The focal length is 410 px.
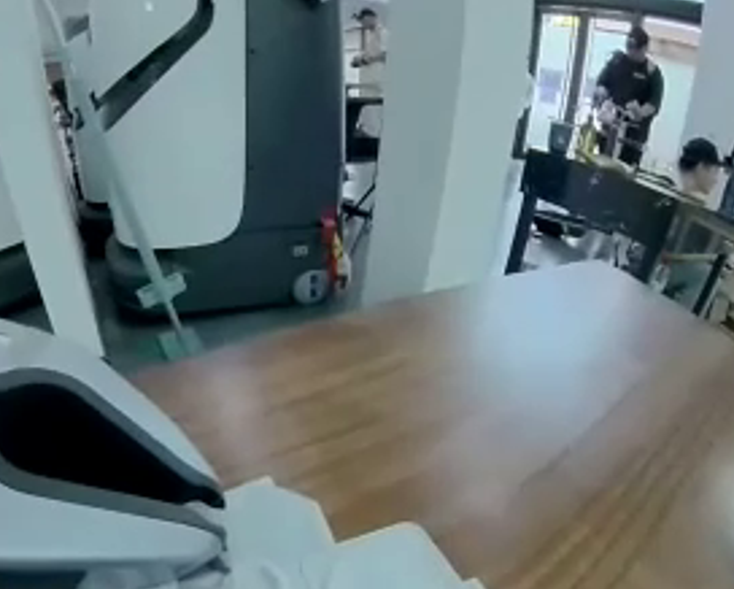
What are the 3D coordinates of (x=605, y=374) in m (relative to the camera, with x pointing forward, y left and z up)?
(0.389, -0.232, -0.062)

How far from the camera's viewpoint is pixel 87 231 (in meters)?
1.400

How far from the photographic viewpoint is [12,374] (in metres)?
0.096

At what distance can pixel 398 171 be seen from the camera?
3.453 feet

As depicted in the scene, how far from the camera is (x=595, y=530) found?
217 millimetres

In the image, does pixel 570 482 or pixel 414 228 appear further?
pixel 414 228

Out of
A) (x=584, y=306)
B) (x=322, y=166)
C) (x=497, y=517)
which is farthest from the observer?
(x=322, y=166)

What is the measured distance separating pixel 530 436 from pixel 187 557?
25.3 cm

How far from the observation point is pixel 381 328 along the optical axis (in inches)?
15.36

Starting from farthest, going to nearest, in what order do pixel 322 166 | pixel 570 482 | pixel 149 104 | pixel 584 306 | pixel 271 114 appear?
pixel 322 166 → pixel 271 114 → pixel 149 104 → pixel 584 306 → pixel 570 482

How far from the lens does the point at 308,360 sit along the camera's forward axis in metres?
0.326

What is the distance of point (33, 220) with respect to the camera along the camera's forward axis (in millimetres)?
744

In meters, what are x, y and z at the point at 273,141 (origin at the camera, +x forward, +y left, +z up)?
(1.133, 0.232, 0.424)

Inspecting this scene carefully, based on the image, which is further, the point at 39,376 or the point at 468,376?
the point at 468,376

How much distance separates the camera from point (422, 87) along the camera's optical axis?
942mm

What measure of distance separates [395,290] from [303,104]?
0.560 metres

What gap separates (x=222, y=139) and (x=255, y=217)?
23.2 centimetres

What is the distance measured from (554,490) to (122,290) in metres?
1.233

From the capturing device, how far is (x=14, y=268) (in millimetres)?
1012

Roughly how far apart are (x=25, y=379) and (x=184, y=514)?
7.2cm

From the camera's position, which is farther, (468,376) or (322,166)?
(322,166)

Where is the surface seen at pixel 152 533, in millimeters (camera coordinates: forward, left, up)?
(95, 62, -70)

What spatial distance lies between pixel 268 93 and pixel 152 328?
29.65 inches
